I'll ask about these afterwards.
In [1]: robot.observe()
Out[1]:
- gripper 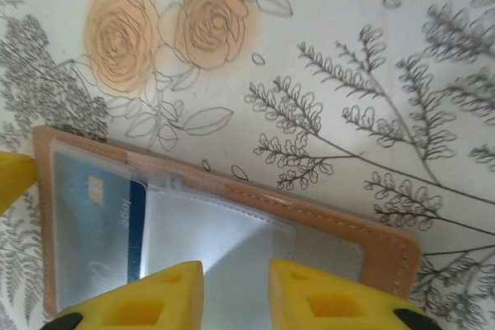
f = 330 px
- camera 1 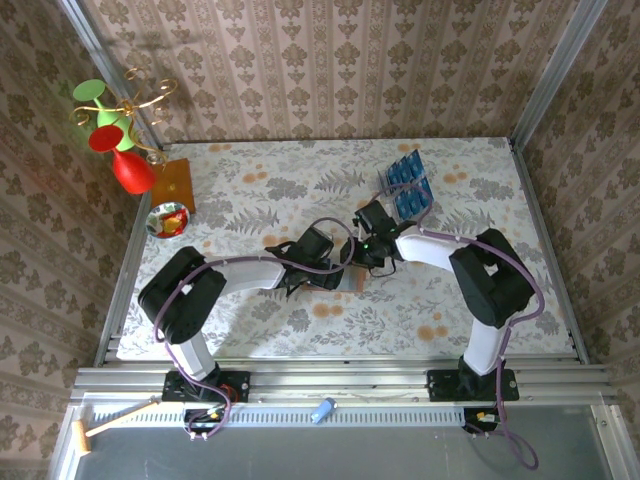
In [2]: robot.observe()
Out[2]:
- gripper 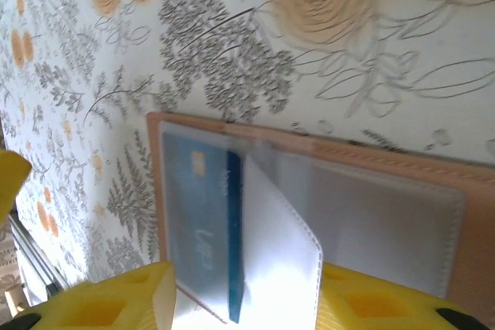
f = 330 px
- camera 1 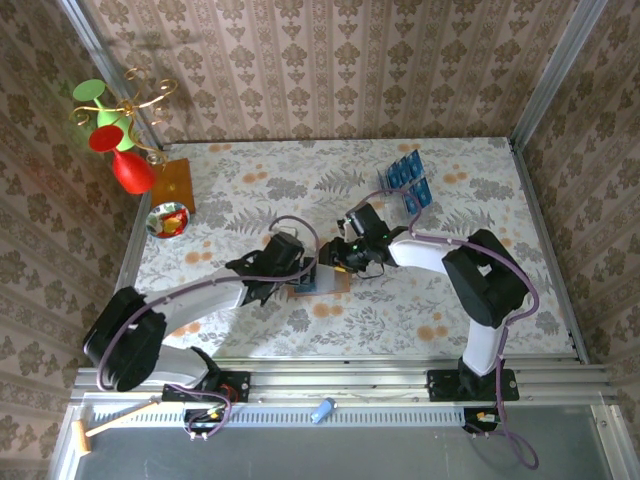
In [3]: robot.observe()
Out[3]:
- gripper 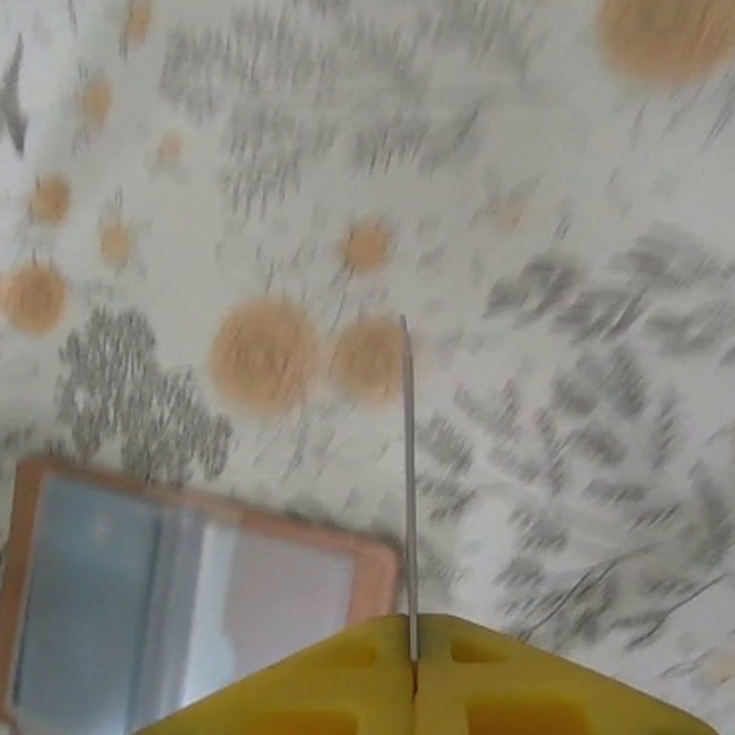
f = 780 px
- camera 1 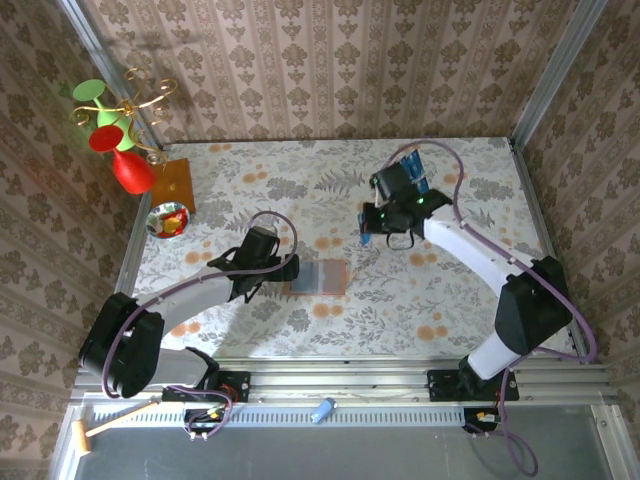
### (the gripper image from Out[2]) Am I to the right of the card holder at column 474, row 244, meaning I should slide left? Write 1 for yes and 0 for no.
0

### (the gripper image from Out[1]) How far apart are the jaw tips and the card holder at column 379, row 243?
41 mm from the fingertips.

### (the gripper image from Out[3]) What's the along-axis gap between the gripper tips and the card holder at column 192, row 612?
145 mm more.

